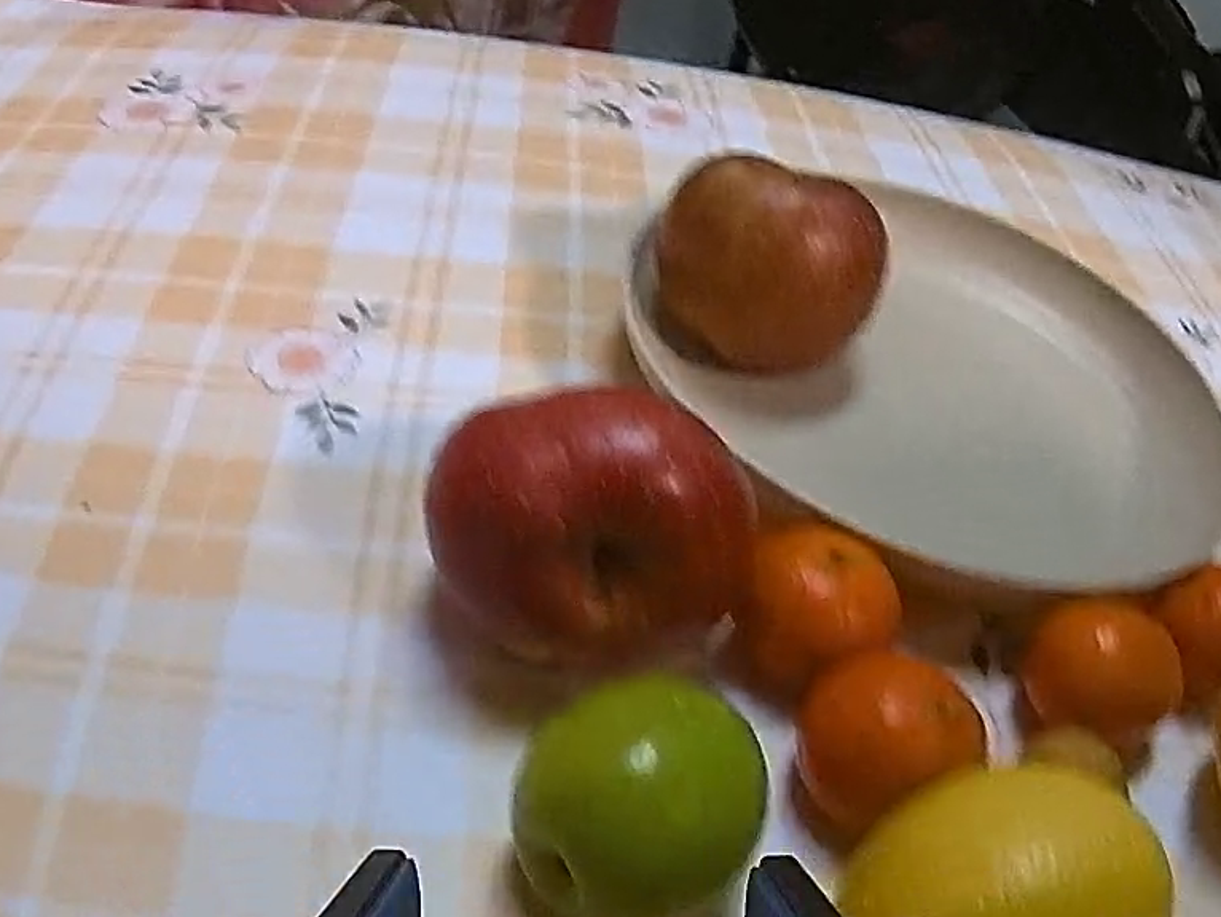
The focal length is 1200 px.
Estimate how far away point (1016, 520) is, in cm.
32.0
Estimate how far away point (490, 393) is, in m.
0.33
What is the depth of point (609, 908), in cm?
19.9
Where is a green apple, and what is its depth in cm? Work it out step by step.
Position in the image: (641, 796)
Edges: (515, 840), (766, 768)
Apparent span = √((766 − 515)² + (840 − 768)²) = 261 px
Physical span ≈ 4.6 cm
Depth = focal length × physical span / apparent span = 1200 × 4.6 / 261 = 21.1 cm
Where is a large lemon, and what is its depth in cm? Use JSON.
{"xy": [1040, 860], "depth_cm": 18.5}
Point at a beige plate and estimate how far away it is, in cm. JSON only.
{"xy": [1012, 429], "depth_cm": 34.9}
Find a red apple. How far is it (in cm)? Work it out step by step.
Position in the image: (587, 522)
Edges: (432, 559), (750, 490)
Apparent span = √((750 − 432)² + (559 − 490)²) = 325 px
Physical span ≈ 6.6 cm
Depth = focal length × physical span / apparent span = 1200 × 6.6 / 325 = 24.4 cm
